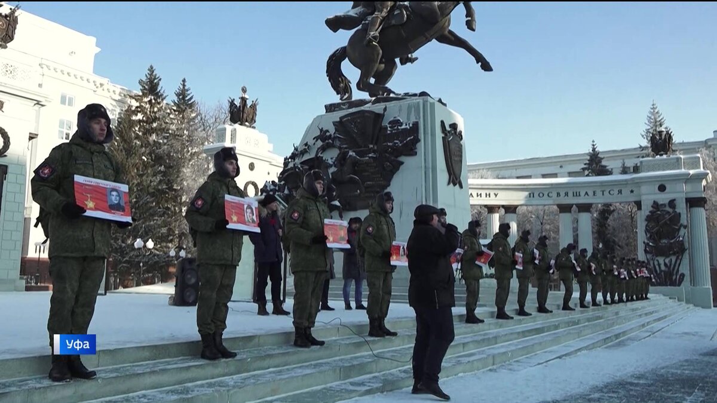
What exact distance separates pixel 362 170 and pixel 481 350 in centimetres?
830

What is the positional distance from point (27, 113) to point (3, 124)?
2.88 feet

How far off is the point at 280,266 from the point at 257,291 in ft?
1.95

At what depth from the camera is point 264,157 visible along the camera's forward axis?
32.1 metres

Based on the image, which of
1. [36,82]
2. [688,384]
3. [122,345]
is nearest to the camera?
[122,345]

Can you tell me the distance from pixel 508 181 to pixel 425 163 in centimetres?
1887

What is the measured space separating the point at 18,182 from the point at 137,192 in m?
13.7

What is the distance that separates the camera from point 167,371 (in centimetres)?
445

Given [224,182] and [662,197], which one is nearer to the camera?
[224,182]

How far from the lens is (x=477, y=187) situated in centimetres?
3209

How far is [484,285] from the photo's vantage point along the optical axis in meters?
16.2

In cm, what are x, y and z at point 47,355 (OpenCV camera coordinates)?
(-233, 115, 423)

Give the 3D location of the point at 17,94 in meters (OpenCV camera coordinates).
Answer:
(-10.64, -3.34, 17.64)

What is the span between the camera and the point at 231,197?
538cm

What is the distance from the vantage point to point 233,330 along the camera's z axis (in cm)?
649

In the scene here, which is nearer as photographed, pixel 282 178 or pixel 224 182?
pixel 224 182

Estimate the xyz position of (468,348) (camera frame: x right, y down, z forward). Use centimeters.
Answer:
(151, 204, 781)

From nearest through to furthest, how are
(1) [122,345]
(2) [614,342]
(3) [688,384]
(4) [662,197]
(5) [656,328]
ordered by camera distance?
1. (1) [122,345]
2. (3) [688,384]
3. (2) [614,342]
4. (5) [656,328]
5. (4) [662,197]

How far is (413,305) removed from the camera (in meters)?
5.48

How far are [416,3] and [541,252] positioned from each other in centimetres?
752

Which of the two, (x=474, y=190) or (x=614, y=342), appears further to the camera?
(x=474, y=190)

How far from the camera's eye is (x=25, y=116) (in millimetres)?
17969

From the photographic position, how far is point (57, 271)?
409 centimetres
